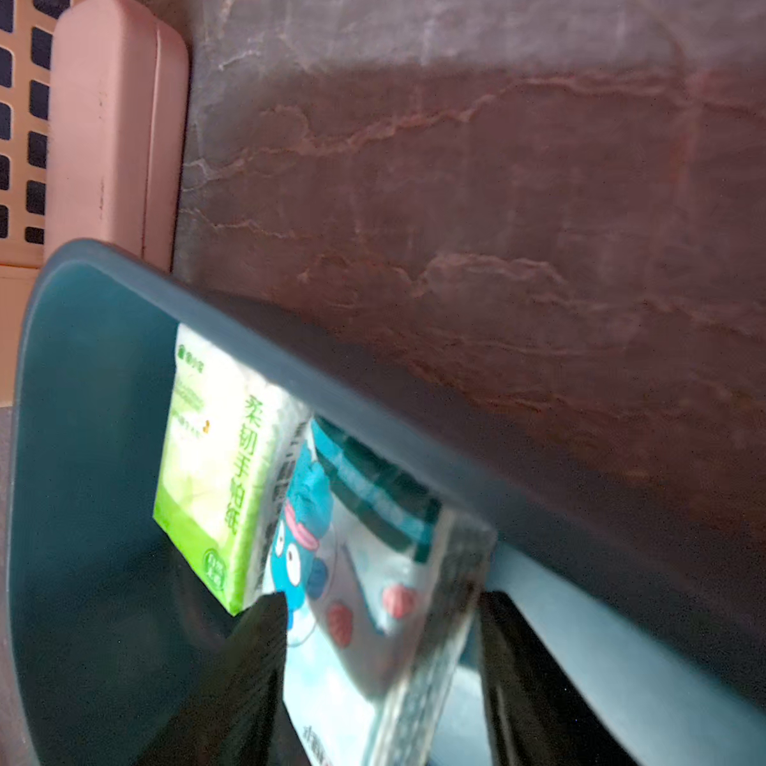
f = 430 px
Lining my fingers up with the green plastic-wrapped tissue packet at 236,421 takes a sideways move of 41 mm to the left.
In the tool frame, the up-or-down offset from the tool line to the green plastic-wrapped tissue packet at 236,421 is 21 mm up.
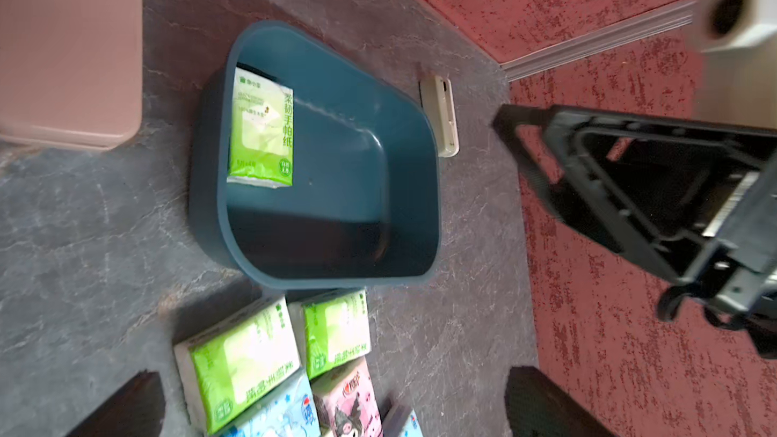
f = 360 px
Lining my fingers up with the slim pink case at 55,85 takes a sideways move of 138 mm to the left.
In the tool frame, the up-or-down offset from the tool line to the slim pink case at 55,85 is 48 mm up.
